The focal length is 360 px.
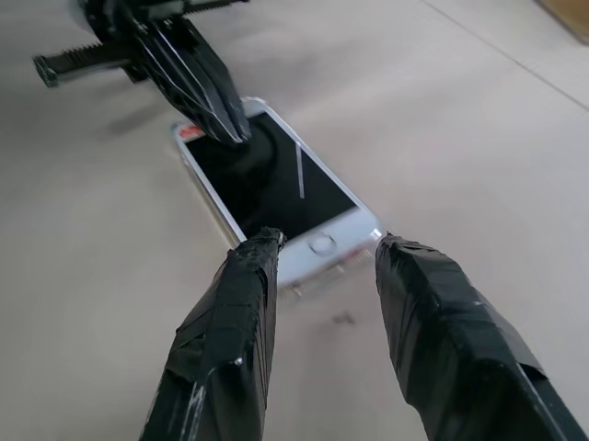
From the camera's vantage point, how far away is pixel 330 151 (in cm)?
19.9

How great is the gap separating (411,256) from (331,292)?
0.256ft

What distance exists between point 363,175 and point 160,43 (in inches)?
4.83

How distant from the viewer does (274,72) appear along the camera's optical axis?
0.779 ft

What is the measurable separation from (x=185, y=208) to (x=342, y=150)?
0.291 ft

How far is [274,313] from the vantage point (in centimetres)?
8.4

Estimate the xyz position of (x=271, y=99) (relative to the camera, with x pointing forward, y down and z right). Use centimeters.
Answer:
(22.3, -7.4, -1.2)

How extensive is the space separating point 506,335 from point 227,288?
4.8 cm

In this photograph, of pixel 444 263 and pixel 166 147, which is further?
pixel 166 147

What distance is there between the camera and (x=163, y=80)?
7.17 inches

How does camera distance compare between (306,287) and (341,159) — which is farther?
(341,159)

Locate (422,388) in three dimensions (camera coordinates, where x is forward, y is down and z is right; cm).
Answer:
(6.8, 3.2, 2.5)

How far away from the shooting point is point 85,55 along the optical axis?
0.604ft

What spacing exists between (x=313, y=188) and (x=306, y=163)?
0.017 meters

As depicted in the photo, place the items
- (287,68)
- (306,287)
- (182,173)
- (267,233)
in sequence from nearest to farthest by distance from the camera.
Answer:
(267,233), (306,287), (182,173), (287,68)

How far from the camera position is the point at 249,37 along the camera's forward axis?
26.0cm

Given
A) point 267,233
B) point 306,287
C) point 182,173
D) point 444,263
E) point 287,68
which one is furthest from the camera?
point 287,68

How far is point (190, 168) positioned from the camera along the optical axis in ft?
0.629

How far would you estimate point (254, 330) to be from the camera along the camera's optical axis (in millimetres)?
60

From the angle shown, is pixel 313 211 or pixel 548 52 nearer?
pixel 313 211

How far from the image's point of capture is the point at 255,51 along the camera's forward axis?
25.0 centimetres

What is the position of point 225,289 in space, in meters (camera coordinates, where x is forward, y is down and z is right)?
(0.068, 0.013, -0.012)

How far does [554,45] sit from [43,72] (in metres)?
0.317
